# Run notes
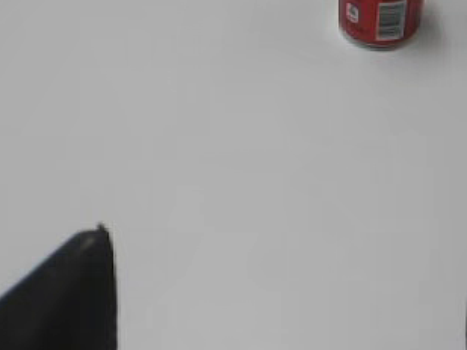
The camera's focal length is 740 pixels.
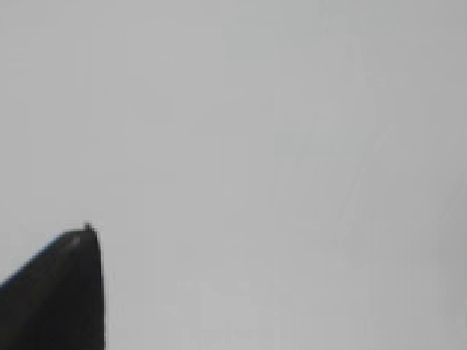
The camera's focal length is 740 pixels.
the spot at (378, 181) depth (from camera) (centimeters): 41.7
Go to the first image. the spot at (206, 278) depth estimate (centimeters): 39.4
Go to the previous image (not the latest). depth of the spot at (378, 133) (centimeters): 44.3
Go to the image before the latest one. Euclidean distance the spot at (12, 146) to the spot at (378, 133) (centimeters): 22.0
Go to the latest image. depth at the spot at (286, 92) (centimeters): 45.7
